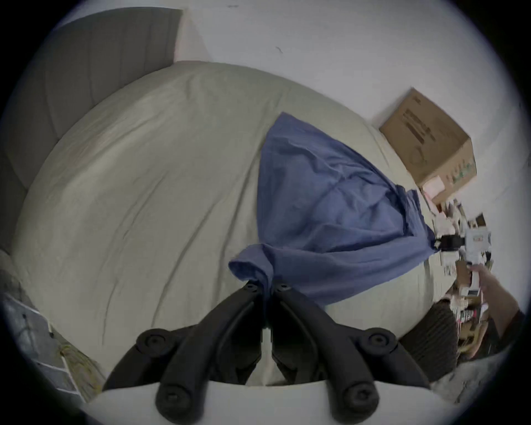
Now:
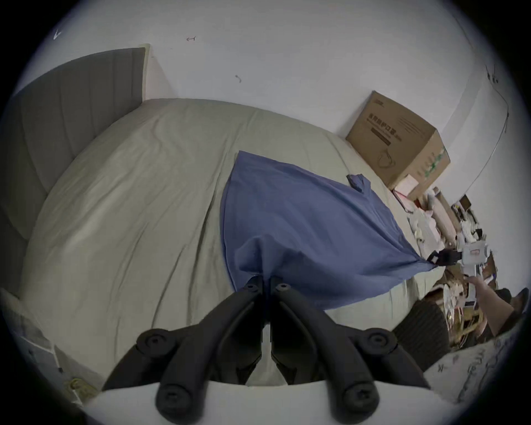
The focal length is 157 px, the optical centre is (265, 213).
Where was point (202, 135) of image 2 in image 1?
[241, 92]
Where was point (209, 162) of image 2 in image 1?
[252, 116]
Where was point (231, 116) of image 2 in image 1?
[270, 83]
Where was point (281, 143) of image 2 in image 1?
[323, 116]
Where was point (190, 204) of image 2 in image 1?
[231, 150]
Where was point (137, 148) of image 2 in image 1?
[168, 95]
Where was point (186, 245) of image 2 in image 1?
[223, 194]
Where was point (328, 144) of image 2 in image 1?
[365, 129]
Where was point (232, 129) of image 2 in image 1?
[273, 93]
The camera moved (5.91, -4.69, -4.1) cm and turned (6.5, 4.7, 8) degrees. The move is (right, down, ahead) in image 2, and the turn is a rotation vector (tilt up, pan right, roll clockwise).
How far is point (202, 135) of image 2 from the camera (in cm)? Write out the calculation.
Match in image 1: (241, 92)
Lens distortion: too large to triangulate
Depth by eye ≈ 45.6 cm
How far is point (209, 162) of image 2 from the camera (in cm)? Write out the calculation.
Match in image 1: (252, 116)
Lens distortion: too large to triangulate
Depth by eye ≈ 38.0 cm
